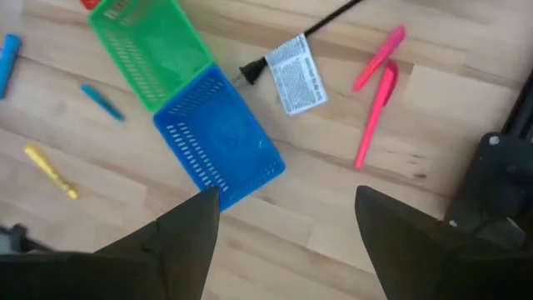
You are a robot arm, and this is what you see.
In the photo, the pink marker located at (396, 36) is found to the right of the gripper.
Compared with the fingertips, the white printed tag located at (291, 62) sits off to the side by 1.0 in to the right.
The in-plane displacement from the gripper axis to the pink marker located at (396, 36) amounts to 5.8 in to the right and 2.8 in up.
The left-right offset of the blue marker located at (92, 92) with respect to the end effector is 11.3 in to the left.
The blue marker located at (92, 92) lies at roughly 16.8 in from the camera.
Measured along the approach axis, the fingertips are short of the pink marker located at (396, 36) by 9.9 in.
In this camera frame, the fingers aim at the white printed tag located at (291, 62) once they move up.
